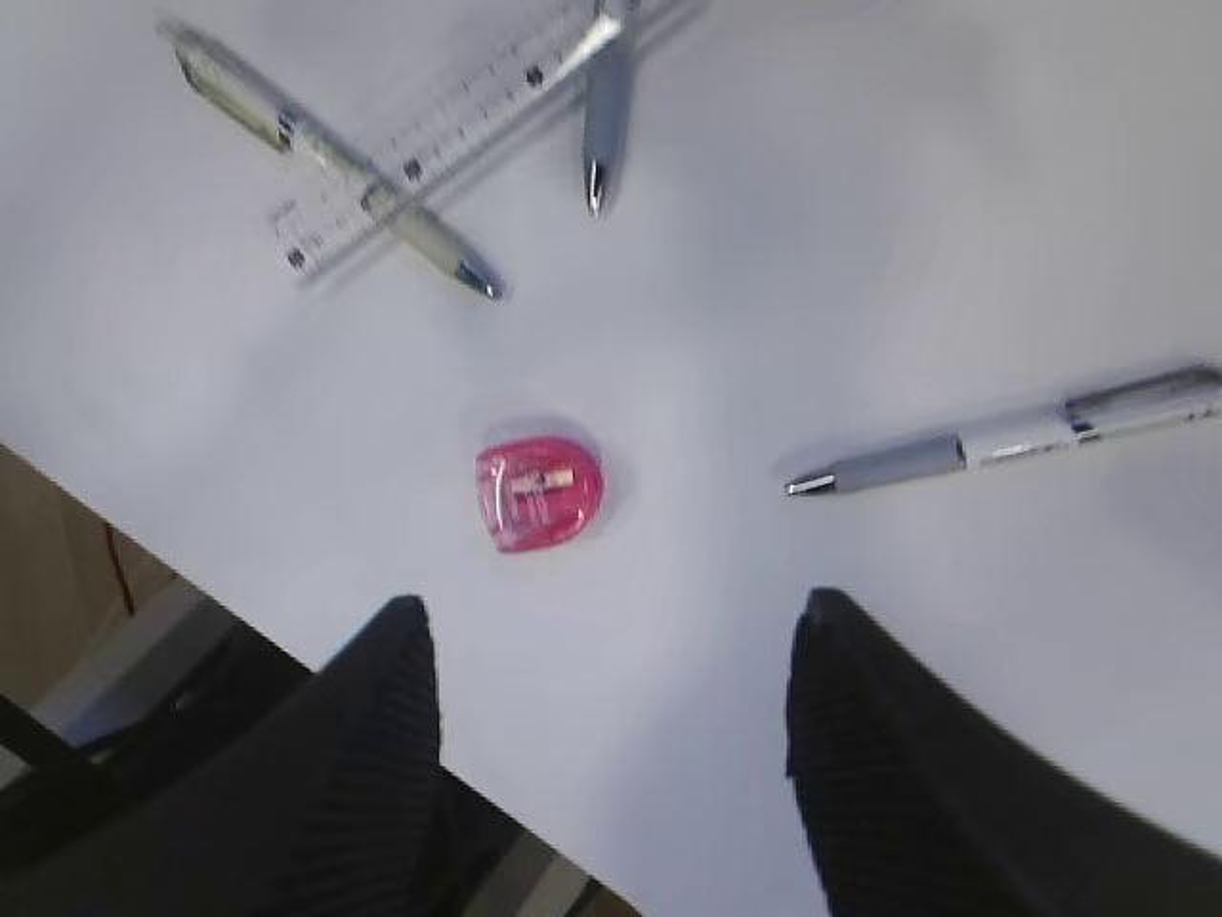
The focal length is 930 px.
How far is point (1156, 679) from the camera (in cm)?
29.8
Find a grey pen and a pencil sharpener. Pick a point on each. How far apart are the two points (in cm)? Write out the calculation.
Grey pen: pixel (1180, 396), depth ≈ 28.2 cm
Pencil sharpener: pixel (541, 486), depth ≈ 30.5 cm
Offset in the image plane ≈ 19.5 cm
Depth offset = 30.5 - 28.2 = 2.3 cm
Total distance = sqrt(offset in the image plane^2 + depth offset^2) = sqrt(19.5^2 + 2.3^2) = 19.6 cm
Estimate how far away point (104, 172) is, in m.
0.337
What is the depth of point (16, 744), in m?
0.483
